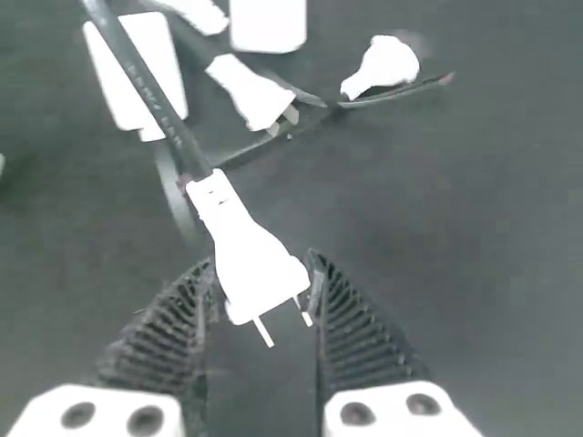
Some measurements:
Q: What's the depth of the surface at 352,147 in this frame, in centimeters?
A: 24.6
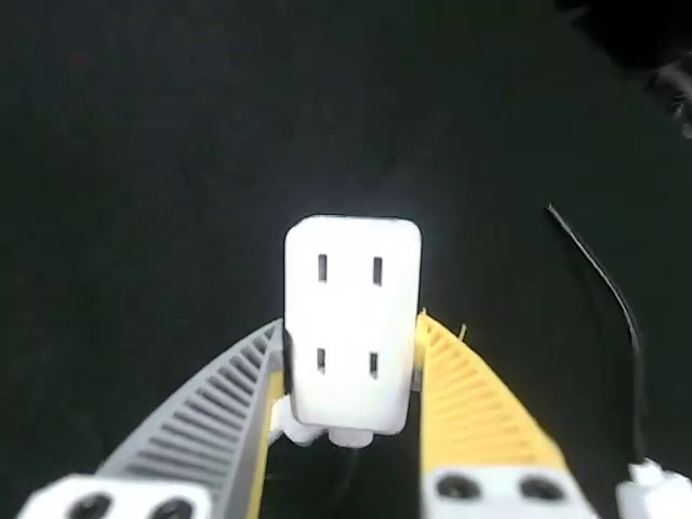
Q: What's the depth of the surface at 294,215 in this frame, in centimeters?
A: 19.6
